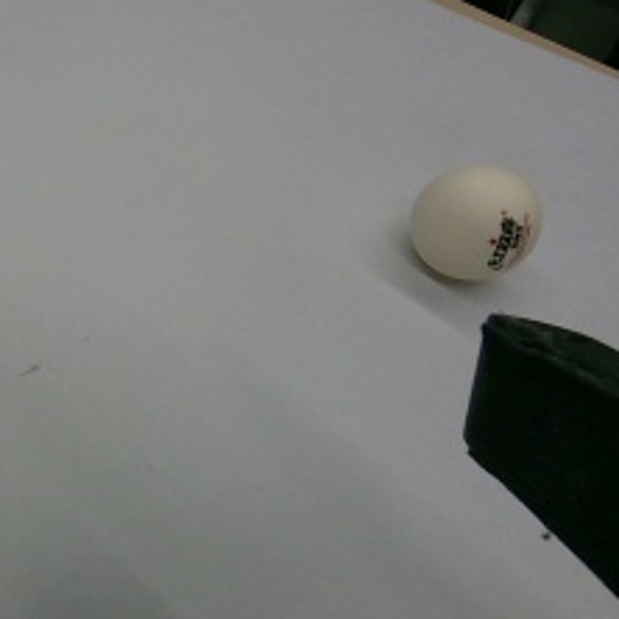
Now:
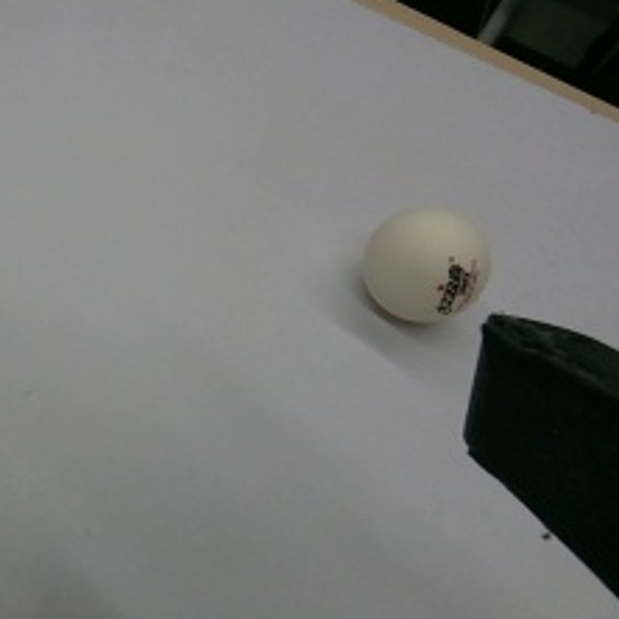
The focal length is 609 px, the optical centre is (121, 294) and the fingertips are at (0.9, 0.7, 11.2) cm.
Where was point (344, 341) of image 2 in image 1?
[391, 302]
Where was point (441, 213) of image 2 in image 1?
[492, 170]
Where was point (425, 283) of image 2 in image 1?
[475, 239]
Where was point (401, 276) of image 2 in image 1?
[449, 234]
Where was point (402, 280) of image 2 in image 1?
[451, 238]
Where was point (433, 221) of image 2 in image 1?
[483, 178]
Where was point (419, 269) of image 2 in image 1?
[468, 226]
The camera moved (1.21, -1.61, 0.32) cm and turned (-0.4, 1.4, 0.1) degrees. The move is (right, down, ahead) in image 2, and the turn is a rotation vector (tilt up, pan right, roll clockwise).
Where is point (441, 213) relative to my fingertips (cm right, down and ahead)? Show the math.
Match in image 1: (492, 170)
Lens distortion: small
With the camera's turn undone = (492, 170) rotated by (0.4, -1.4, -0.1) degrees = (472, 167)
Disparity in y = 167 - 213 = -46 px
Pixels from centre = 167 - 294 = -127 px
Depth = (focal length * move down - pixels from centre * move ahead) / disparity = (609 * (-1.61) - (-127) * 0.32) / (-46) = (-980.49 - (-40.64)) / (-46) = -939.85 / (-46) = 20.4 cm
Right of the camera = (x - centre x) * depth / focal length = (441 - 121) * 20.4 / 609 = 10.7 cm
Down from the camera = (y - centre y) * depth / focal length = (213 - 294) * 20.4 / 609 = -2.7 cm
From the fingertips = (right, down, depth) - fingertips = (10.7, -2.7, 20.4) - (0.9, 0.7, 11.2) = (9.8, -3.4, 9.2) cm
Would the fingertips close on that exact spot? no
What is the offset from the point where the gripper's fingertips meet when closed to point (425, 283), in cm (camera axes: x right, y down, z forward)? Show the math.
Match in image 1: (475, 239)
Lens distortion: small
With the camera's turn undone = (475, 239) rotated by (0.4, -1.4, -0.1) degrees = (455, 235)
Disparity in y = 235 - 283 = -48 px
Pixels from centre = 235 - 294 = -59 px
Depth = (focal length * move down - pixels from centre * move ahead) / disparity = (609 * (-1.61) - (-59) * 0.32) / (-48) = (-980.49 - (-18.88)) / (-48) = -961.61 / (-48) = 20.0 cm
Right of the camera = (x - centre x) * depth / focal length = (425 - 121) * 20.0 / 609 = 10.0 cm
Down from the camera = (y - centre y) * depth / focal length = (283 - 294) * 20.0 / 609 = -0.4 cm
From the fingertips = (right, down, depth) - fingertips = (10.0, -0.4, 20.0) - (0.9, 0.7, 11.2) = (9.1, -1.1, 8.8) cm
Would the fingertips close on that exact spot? no
